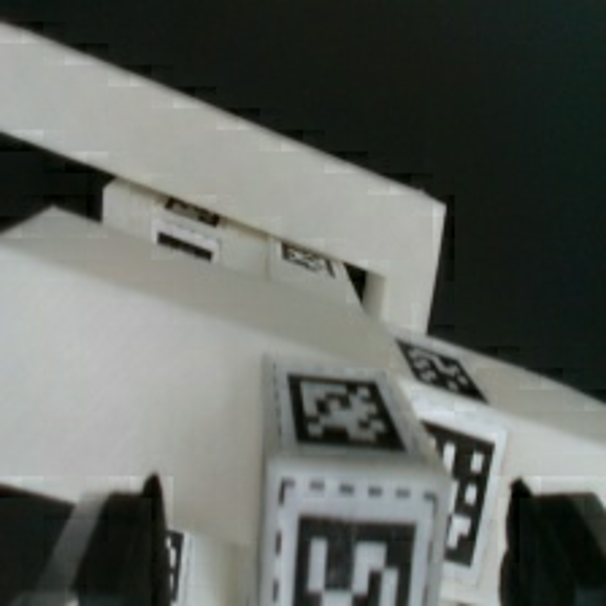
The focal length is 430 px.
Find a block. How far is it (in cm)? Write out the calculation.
Position in the image: (355, 491)
Edges: (262, 482), (446, 488)
Apparent span = √((446 − 262)² + (488 − 482)²) = 184 px
Real span ≈ 3.0 cm
Depth = focal length × real span / apparent span = 430 × 3.0 / 184 = 7.0 cm
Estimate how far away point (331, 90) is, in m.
0.19
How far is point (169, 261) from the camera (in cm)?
11.2
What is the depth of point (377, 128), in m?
0.20
